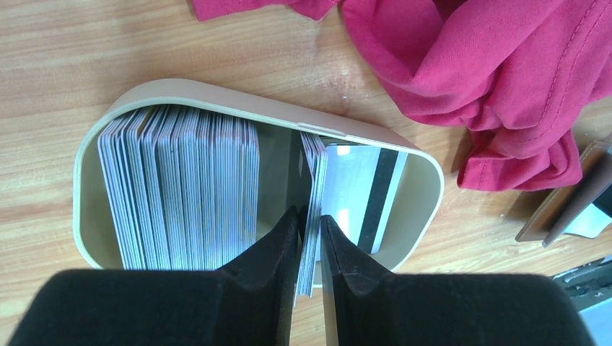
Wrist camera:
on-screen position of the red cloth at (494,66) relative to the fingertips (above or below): Above
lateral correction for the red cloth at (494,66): Right
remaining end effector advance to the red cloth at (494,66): 3.7 cm
